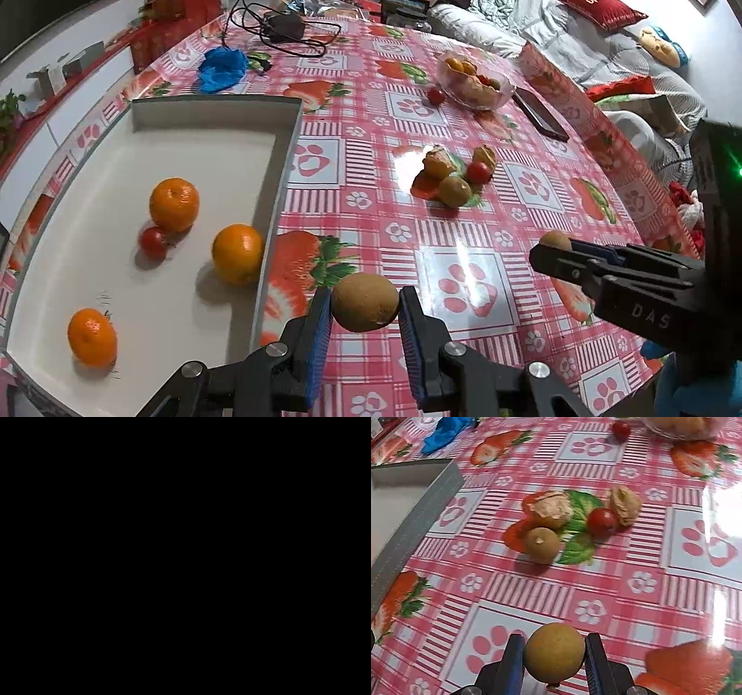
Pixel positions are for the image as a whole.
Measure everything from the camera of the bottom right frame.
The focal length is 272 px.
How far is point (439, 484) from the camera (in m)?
0.255
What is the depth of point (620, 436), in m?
0.272
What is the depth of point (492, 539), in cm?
22.9
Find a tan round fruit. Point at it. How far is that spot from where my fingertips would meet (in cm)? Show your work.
Where the fingertips would meet: pixel (557, 646), depth ≈ 12.9 cm
Tan round fruit: pixel (554, 652), depth ≈ 10.3 cm
Ahead = object depth - fingertip depth = 10.3 - 12.9 = -2.6 cm
Right of the fingertips ≈ -0.1 cm
Down from the fingertips ≈ -0.5 cm
Straight-line distance = sqrt(ahead^2 + right^2 + down^2) = sqrt((-2.6)^2 + (-0.1)^2 + (-0.5)^2) = 2.6 cm
